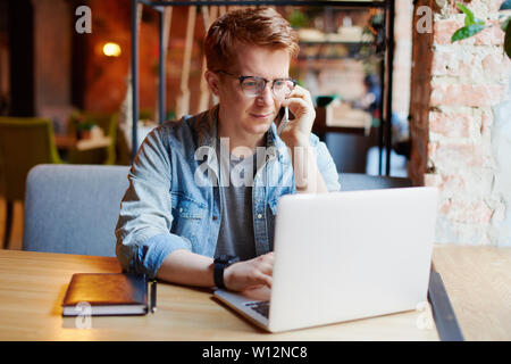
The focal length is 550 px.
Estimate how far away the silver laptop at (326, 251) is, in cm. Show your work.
Edge pixels: (214, 291), (429, 277)
True size parallel to the image plane ≈ 33.1 cm
Size in the image = sqrt((429 - 214)^2 + (291 - 277)^2) = 215 px
Distance from the camera = focal length * true size / size in the image = 550 * 33.1 / 215 = 84.7 cm
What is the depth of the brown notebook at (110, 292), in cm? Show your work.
Edge pixels: (64, 295), (148, 293)
True size parallel to the image plane ≈ 14.5 cm
Size in the image = sqrt((148 - 64)^2 + (295 - 293)^2) = 84 px
Distance from the camera = focal length * true size / size in the image = 550 * 14.5 / 84 = 94.9 cm
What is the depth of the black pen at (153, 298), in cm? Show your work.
Edge pixels: (153, 280), (153, 313)
True size parallel to the image plane ≈ 5.8 cm
Size in the image = 313 - 280 = 33 px
Distance from the camera = focal length * true size / size in the image = 550 * 5.8 / 33 = 96.7 cm
